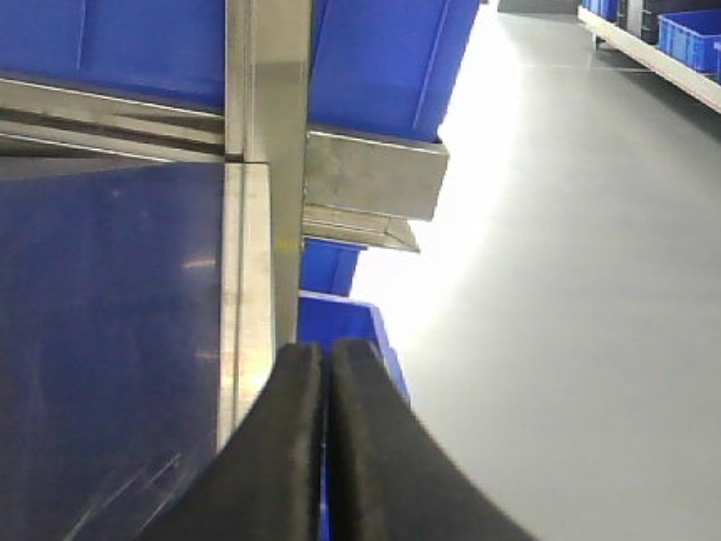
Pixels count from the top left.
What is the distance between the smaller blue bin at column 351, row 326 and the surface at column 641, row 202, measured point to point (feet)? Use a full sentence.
From the smaller blue bin at column 351, row 326 to the surface at column 641, row 202 it is 5.8 ft.
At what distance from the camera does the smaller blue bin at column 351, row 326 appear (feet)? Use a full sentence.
From the viewpoint of this photo, the smaller blue bin at column 351, row 326 is 4.1 ft away.
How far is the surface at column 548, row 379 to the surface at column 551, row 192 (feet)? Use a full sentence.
A string stretched from the surface at column 548, row 379 to the surface at column 551, row 192 would measure 3.5 ft.
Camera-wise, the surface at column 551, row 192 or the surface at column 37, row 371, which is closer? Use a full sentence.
Between the surface at column 551, row 192 and the surface at column 37, row 371, the one closer to the camera is the surface at column 37, row 371.
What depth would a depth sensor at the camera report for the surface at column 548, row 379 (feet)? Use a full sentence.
Measured from the camera, the surface at column 548, row 379 is 6.0 ft away.
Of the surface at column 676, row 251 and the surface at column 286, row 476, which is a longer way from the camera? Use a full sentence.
In terms of distance to the camera, between the surface at column 676, row 251 and the surface at column 286, row 476 the larger belongs to the surface at column 676, row 251.
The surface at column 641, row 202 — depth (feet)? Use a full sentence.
Relative to the camera, the surface at column 641, row 202 sits at a depth of 8.9 ft.
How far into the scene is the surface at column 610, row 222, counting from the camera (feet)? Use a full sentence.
In this image, the depth of the surface at column 610, row 222 is roughly 8.5 ft.
